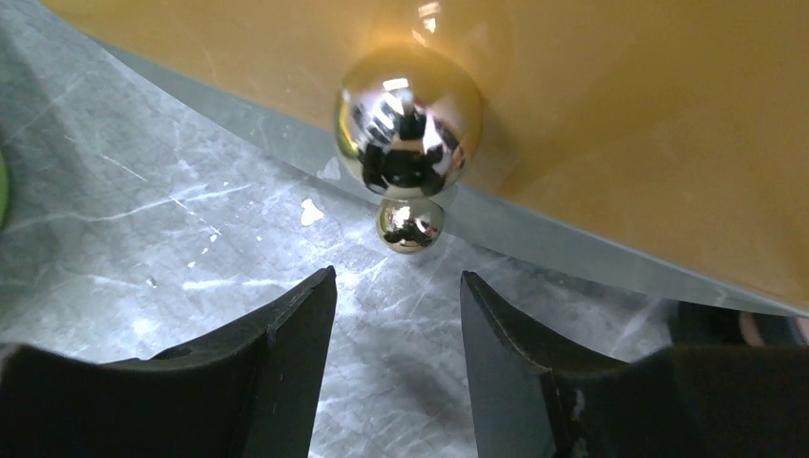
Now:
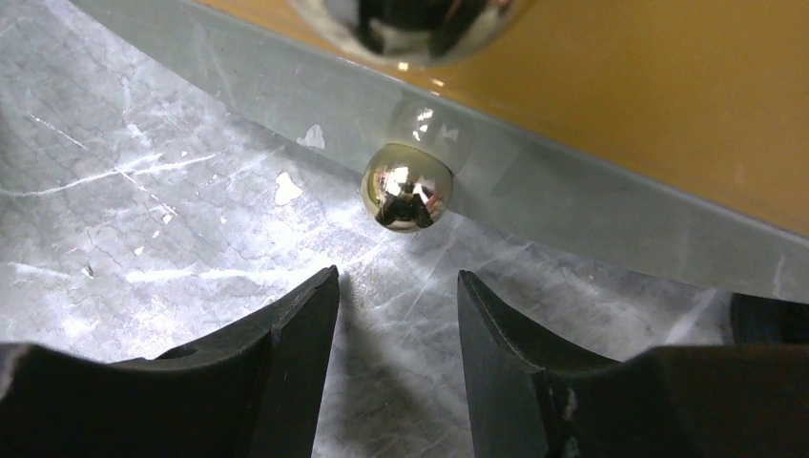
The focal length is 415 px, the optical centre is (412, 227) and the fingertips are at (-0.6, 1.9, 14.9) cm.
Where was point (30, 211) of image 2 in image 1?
[102, 233]
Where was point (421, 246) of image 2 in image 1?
[421, 258]
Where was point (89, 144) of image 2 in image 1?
[148, 177]
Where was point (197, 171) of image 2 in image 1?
[237, 198]
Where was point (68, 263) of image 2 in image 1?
[135, 275]
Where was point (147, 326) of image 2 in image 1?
[200, 326]
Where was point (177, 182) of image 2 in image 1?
[221, 208]
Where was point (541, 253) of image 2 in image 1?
[520, 262]
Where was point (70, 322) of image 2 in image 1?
[138, 323]
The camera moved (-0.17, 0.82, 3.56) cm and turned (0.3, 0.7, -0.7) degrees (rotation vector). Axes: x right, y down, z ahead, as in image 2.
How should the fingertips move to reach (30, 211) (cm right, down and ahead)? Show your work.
In image 1: (102, 233)
Lens distortion: small
Corrected for the turn = (102, 233) rotated by (-0.3, -0.7, 0.7) degrees = (94, 231)
Parallax in x = 94 - 30 = 64 px
Pixels from centre = 94 - 412 = -318 px
Depth = (focal length * move right - pixels from centre * move ahead) / parallax = (415 * (-0.17) - (-318) * 3.56) / 64 = (-70.55 - (-1132.08)) / 64 = 1061.53 / 64 = 16.6 cm
Right of the camera ~ -15.5 cm
Down from the camera ~ -0.6 cm
From the fingertips = (right, down, depth) - fingertips = (-15.5, -0.6, 16.6) - (-0.6, 1.9, 14.9) = (-14.9, -2.5, 1.7) cm
If I closed now, would that point be between the fingertips? no
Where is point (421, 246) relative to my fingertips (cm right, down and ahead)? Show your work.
In image 1: (421, 258)
Lens distortion: small
Corrected for the turn = (421, 258) rotated by (-0.3, -0.7, 0.7) degrees = (416, 260)
Parallax in y = 260 - 246 = 14 px
Pixels from centre = 260 - 227 = 33 px
Depth = (focal length * move down - pixels from centre * move ahead) / parallax = (415 * 0.82 - 33 * 3.56) / 14 = (340.3 - 117.48) / 14 = 222.82 / 14 = 15.9 cm
Right of the camera = (x - centre x) * depth / focal length = (421 - 412) * 15.9 / 415 = 0.3 cm
Down from the camera = (y - centre y) * depth / focal length = (246 - 227) * 15.9 / 415 = 0.7 cm
From the fingertips = (right, down, depth) - fingertips = (0.3, 0.7, 15.9) - (-0.6, 1.9, 14.9) = (0.9, -1.2, 1.0) cm
If I closed now, would that point be between the fingertips? maybe
